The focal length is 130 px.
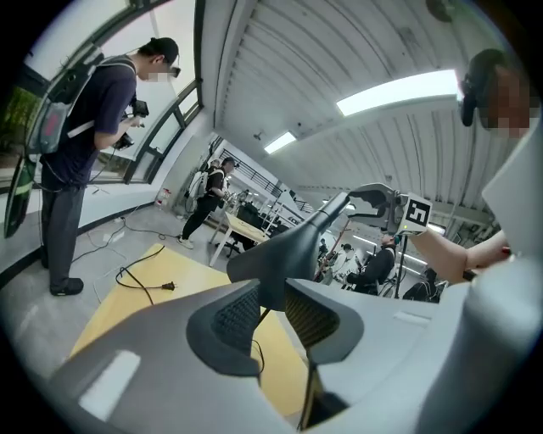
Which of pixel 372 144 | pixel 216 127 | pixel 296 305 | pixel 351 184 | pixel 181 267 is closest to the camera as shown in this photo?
pixel 296 305

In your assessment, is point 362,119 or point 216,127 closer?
point 362,119

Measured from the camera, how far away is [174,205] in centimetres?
260.1

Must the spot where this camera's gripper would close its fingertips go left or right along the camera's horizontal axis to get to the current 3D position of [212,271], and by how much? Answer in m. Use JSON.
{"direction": "left", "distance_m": 0.300}

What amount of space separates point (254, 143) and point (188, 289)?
401.4cm

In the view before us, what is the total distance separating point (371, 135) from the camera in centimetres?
136.6

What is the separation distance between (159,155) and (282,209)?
3783 millimetres

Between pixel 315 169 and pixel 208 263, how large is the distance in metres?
3.25

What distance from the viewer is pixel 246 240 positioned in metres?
2.48

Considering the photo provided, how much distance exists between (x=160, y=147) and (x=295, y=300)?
10.345ft

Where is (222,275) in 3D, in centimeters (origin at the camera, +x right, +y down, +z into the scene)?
(-24.7, 30.2, 60.2)

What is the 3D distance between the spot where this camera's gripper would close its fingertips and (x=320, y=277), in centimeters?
197.2

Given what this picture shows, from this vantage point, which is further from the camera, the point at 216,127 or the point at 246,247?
the point at 216,127

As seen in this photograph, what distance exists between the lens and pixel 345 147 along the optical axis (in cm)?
191.4

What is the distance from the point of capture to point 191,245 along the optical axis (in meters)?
1.97

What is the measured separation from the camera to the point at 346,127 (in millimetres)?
1359

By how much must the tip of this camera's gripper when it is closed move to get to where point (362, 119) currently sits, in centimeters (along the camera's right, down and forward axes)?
(110.0, -123.3, 100.5)

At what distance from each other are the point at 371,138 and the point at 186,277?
98.53 inches

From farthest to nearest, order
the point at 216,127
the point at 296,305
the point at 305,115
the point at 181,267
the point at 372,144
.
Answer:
1. the point at 216,127
2. the point at 305,115
3. the point at 372,144
4. the point at 181,267
5. the point at 296,305

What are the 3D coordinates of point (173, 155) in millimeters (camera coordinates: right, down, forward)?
(-2092, -1340, 2204)

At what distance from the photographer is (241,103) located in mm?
2118

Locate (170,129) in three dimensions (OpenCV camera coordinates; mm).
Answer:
(-1916, -1703, 1788)

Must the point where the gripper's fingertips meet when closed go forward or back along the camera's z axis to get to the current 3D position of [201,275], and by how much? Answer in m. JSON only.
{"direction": "forward", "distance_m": 0.391}

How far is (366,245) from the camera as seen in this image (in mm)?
4556

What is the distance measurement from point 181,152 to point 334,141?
120.83 inches

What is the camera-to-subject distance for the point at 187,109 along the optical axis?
196.9 centimetres

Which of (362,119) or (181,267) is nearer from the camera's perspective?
(181,267)
